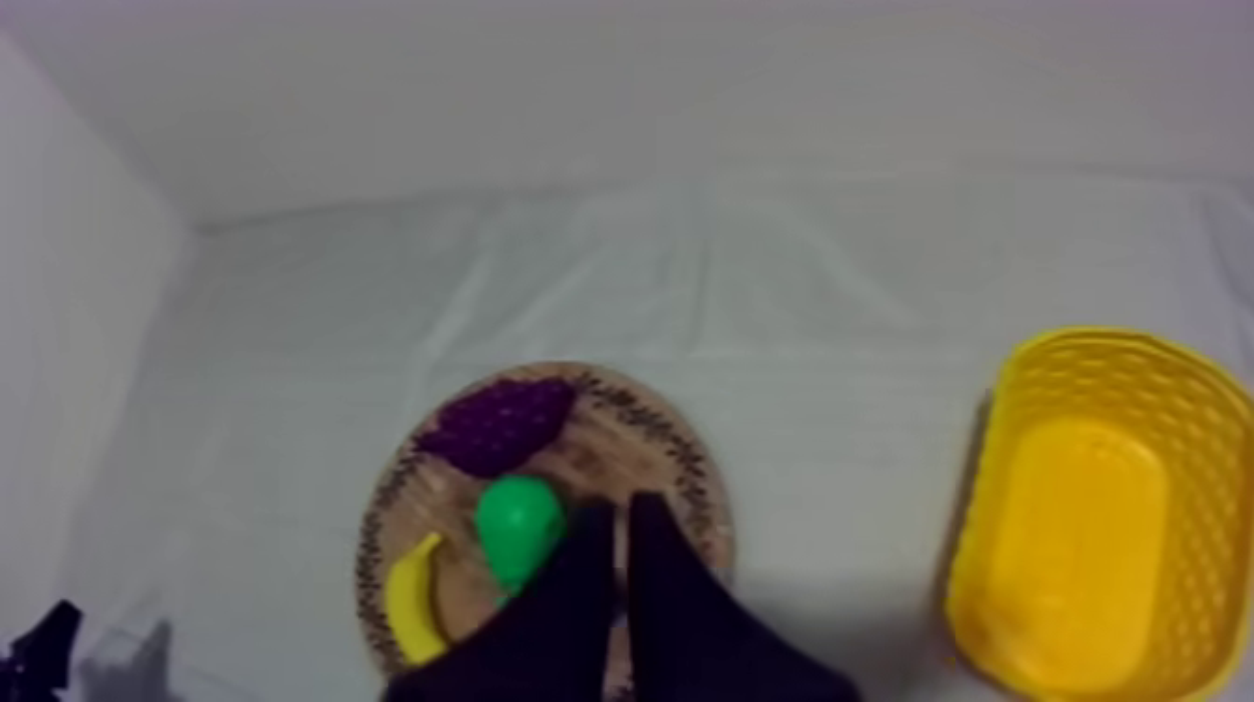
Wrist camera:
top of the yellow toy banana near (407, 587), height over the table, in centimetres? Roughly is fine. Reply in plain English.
It reaches 3cm.
